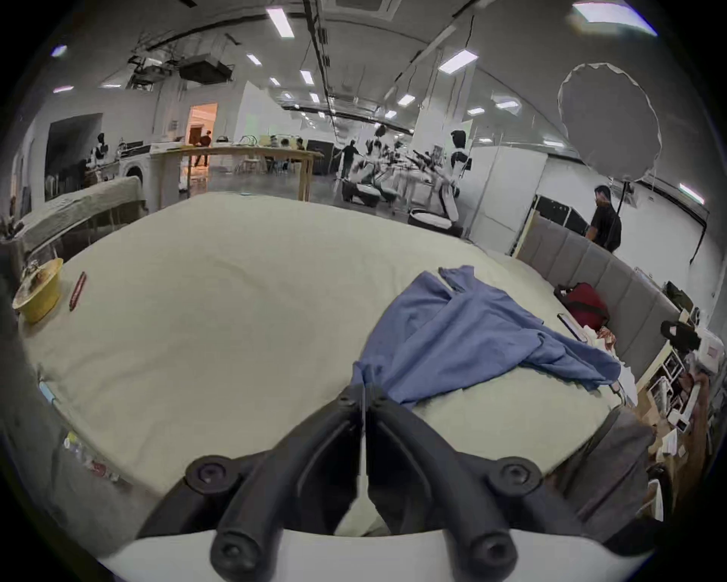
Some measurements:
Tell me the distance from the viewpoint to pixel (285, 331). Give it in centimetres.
About 28.3 centimetres.
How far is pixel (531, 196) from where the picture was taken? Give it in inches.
About 81.6 inches.
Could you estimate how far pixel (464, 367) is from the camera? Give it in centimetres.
About 28.3 centimetres.
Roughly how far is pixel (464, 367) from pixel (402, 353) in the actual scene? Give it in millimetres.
About 100 millimetres.
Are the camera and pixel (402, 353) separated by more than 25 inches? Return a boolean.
False
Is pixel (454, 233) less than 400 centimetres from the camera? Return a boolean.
True
